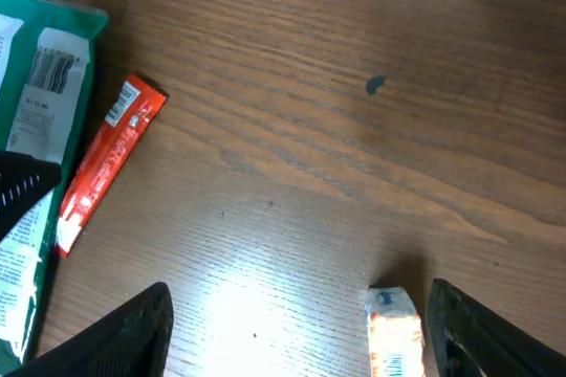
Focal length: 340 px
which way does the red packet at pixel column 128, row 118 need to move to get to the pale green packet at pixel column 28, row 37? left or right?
left

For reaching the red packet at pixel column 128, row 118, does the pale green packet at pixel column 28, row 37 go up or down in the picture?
down

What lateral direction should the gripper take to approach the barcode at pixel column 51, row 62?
left

